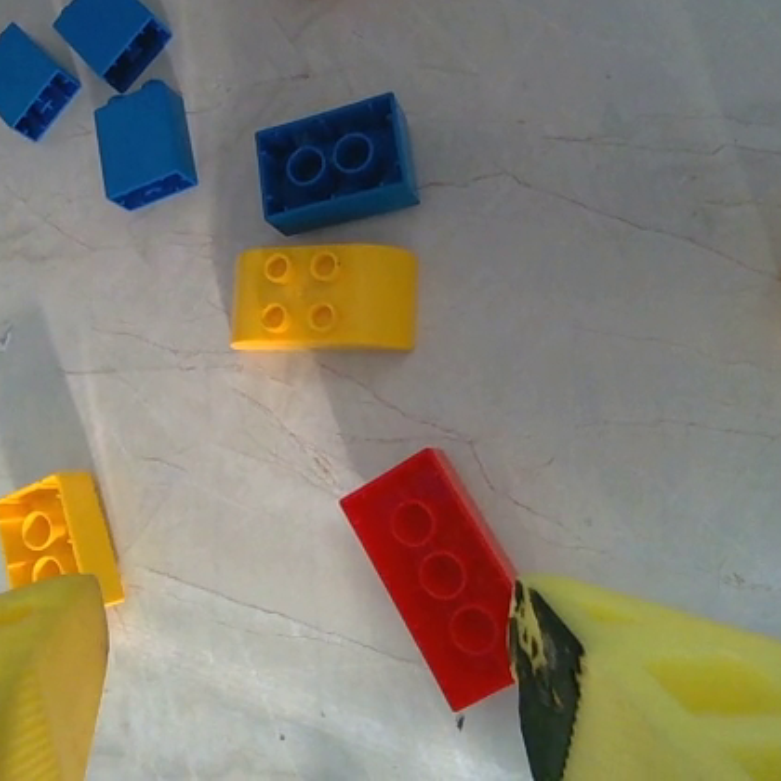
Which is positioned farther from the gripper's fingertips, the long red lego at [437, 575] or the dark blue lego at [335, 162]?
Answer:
dark blue lego
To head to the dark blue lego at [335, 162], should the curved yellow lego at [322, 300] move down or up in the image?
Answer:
up
